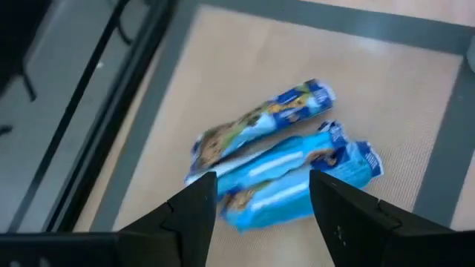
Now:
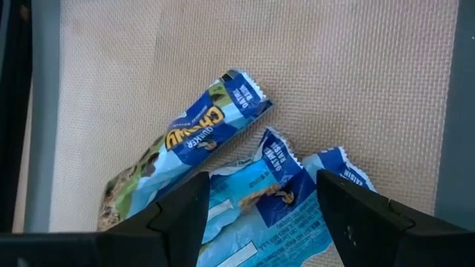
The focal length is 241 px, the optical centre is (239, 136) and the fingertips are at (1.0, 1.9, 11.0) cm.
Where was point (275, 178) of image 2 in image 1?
[332, 145]
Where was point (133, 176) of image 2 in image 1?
[240, 125]
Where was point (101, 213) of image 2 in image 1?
[207, 144]
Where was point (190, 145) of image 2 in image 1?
[281, 116]
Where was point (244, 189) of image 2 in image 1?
[312, 147]
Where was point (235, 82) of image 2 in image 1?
[316, 86]
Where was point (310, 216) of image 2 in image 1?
[346, 173]
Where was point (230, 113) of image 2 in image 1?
[311, 103]
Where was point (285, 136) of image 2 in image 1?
[343, 123]
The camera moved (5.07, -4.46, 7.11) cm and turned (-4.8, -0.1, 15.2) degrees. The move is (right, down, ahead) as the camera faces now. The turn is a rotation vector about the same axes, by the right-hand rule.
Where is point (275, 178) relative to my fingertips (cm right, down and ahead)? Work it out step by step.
Same point in image 1: (332, 145)
Lens distortion: small
Corrected for the turn = (332, 145) rotated by (4.8, 0.1, -15.2) degrees = (329, 100)
Shift in y = 100 - 178 = -78 px
Pixels from centre = 100 - 136 = -36 px
Depth = (focal length * move down - pixels from centre * move ahead) / shift = (241 * (-4.46) - (-36) * 7.11) / (-78) = (-1074.86 - (-255.96)) / (-78) = -818.9 / (-78) = 10.5 cm
Right of the camera = (x - centre x) * depth / focal length = (275 - 239) * 10.5 / 241 = 1.6 cm
Down from the camera = (y - centre y) * depth / focal length = (178 - 136) * 10.5 / 241 = 1.8 cm
Offset = (right, down, depth) - fingertips = (1.6, 1.8, 10.5) - (1.0, 1.9, 11.0) = (0.6, -0.1, -0.5) cm
Between the fingers? yes
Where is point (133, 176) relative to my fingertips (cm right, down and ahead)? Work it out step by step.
Same point in image 1: (240, 125)
Lens distortion: small
Corrected for the turn = (240, 125) rotated by (4.8, 0.1, -15.2) degrees = (235, 105)
Shift in x = 235 - 133 = 102 px
Pixels from centre = 235 - 239 = -4 px
Depth = (focal length * move right - pixels from centre * move ahead) / shift = (241 * 5.07 - (-4) * 7.11) / 102 = (1221.87 - (-28.44)) / 102 = 1250.31 / 102 = 12.3 cm
Right of the camera = (x - centre x) * depth / focal length = (133 - 239) * 12.3 / 241 = -5.4 cm
Down from the camera = (y - centre y) * depth / focal length = (176 - 136) * 12.3 / 241 = 2.0 cm
Offset = (right, down, depth) - fingertips = (-5.4, 2.0, 12.3) - (1.0, 1.9, 11.0) = (-6.4, 0.1, 1.3) cm
Between the fingers? no
